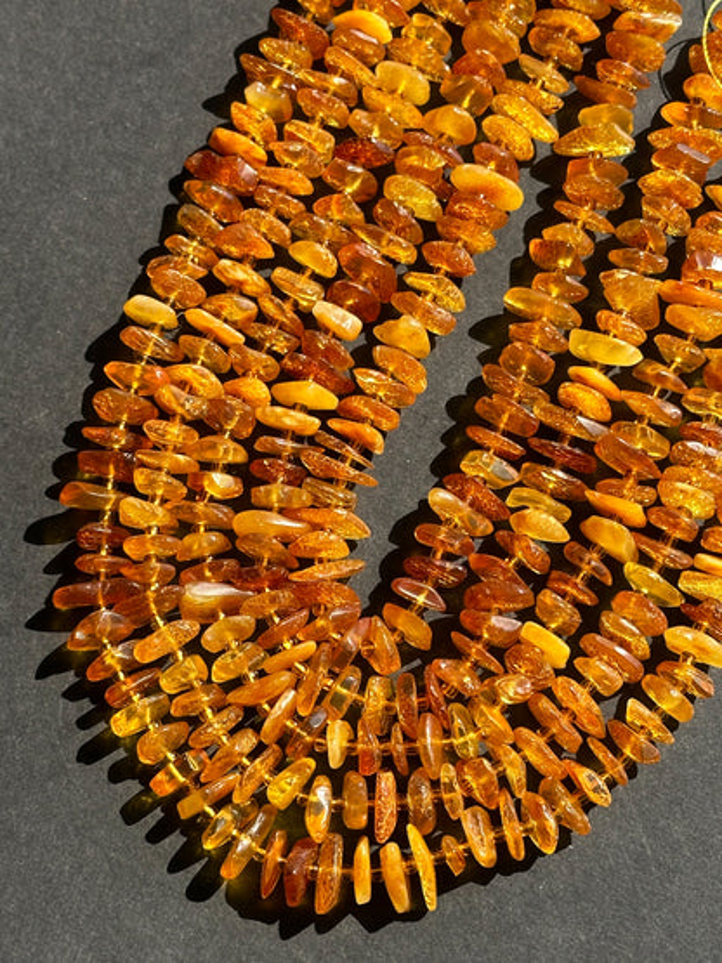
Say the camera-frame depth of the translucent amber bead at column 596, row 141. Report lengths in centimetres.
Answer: about 27.6 cm
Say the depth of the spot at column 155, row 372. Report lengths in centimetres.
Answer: about 26.4 cm
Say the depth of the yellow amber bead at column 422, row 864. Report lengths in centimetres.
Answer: about 25.5 cm
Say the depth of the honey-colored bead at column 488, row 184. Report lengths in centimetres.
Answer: about 27.2 cm
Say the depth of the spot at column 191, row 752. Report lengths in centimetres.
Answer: about 26.1 cm
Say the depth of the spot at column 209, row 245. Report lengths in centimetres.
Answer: about 27.2 cm
